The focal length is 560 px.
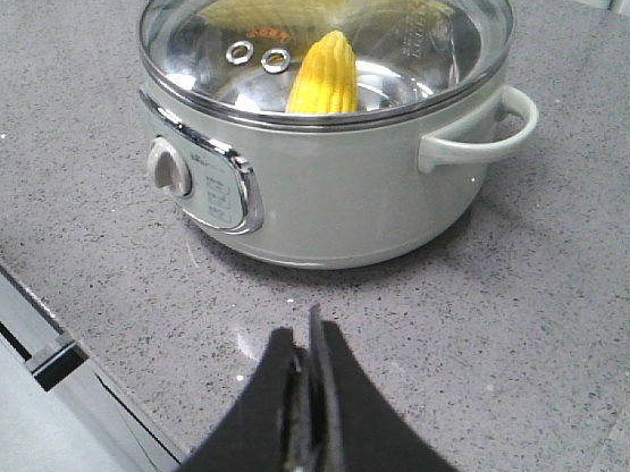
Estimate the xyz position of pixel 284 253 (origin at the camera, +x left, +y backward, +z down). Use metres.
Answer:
(0.020, -0.355, 0.011)

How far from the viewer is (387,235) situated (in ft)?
1.144

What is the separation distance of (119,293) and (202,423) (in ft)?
0.384

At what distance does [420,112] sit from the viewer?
0.292 m

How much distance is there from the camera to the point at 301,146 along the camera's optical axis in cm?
29.3

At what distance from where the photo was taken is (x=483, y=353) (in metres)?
0.353

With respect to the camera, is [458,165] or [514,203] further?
[514,203]

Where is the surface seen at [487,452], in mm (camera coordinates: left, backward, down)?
(-93, -314, 117)

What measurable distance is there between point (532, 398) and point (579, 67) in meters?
0.371

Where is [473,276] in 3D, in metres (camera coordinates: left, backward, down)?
(-0.110, -0.393, 0.028)

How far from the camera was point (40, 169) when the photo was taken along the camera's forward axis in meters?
0.479

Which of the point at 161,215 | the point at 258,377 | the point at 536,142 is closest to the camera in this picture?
the point at 258,377

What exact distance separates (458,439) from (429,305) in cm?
8.9

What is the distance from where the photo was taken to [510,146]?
296 millimetres

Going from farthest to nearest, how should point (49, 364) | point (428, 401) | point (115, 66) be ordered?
point (115, 66) > point (49, 364) > point (428, 401)

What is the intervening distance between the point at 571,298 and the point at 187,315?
0.835ft

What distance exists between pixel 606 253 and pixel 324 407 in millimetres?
377

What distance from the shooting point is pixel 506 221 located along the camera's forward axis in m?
0.427

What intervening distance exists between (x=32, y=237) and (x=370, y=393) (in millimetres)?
408

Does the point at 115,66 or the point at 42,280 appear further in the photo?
the point at 115,66

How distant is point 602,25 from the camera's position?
61.3cm

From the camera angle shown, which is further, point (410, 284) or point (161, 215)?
point (161, 215)

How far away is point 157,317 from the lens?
0.375 m
